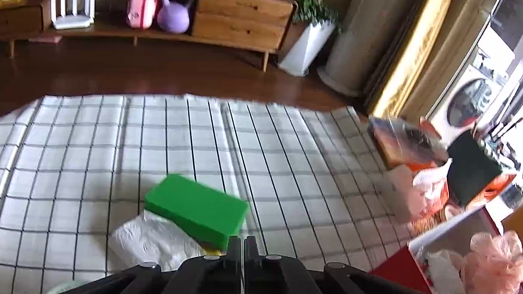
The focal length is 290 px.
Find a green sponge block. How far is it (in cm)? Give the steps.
Position in the image: (210, 215)
Endpoints: (148, 192), (239, 229)
Span in the image = sqrt((239 - 148)^2 + (229 - 192)^2) = 98 px
Actual span ≈ 10.6 cm
Distance = focal length * actual span / span in the image = 290 * 10.6 / 98 = 31.4 cm
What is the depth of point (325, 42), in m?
1.626
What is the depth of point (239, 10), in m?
1.266
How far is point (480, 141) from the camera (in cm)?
43.3
